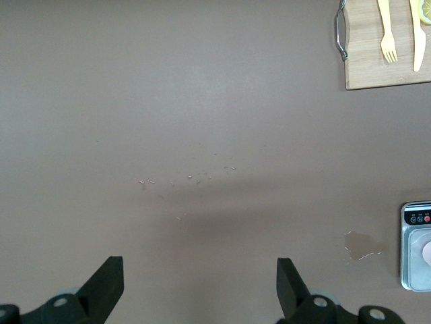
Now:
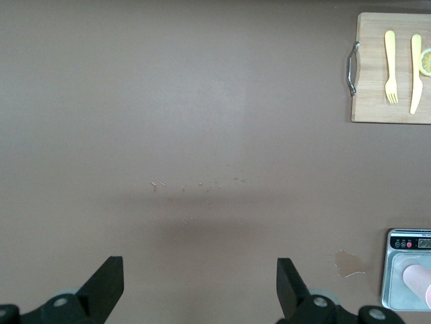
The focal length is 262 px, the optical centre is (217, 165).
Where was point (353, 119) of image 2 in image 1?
[348, 86]
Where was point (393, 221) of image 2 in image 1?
[407, 193]
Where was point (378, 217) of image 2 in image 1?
[389, 192]
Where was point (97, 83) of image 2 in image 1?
[71, 85]
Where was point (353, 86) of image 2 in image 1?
[343, 49]
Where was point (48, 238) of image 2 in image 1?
[46, 247]
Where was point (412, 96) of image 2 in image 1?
[414, 51]
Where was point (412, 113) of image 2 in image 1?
[416, 70]
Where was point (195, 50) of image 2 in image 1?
[165, 36]
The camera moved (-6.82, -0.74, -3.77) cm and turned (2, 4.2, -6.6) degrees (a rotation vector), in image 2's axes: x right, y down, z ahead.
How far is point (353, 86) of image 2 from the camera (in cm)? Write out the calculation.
Match in image 1: (343, 49)
Lens distortion: small
Without the rotation = (343, 49) rotated by (-2, -4.2, 6.6) degrees = (330, 77)
Shift in x = 330 - 353 = -23 px
Pixels from centre = 330 - 217 = 113 px
Depth = (focal length * move right - pixels from centre * move ahead) / shift = (262 * (-6.82) - 113 * (-3.77)) / (-23) = (-1786.84 - (-426.01)) / (-23) = -1360.83 / (-23) = 59.2 cm
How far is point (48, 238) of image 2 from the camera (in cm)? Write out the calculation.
Match in image 1: (46, 247)
Lens distortion: small
Without the rotation = (46, 247) rotated by (-2, -4.2, 6.6) degrees = (6, 239)
Shift in x = 6 - 48 = -42 px
Pixels from centre = 6 - 217 = -211 px
Depth = (focal length * move right - pixels from centre * move ahead) / shift = (262 * (-6.82) - (-211) * (-3.77)) / (-42) = (-1786.84 - 795.47) / (-42) = -2582.31 / (-42) = 61.5 cm
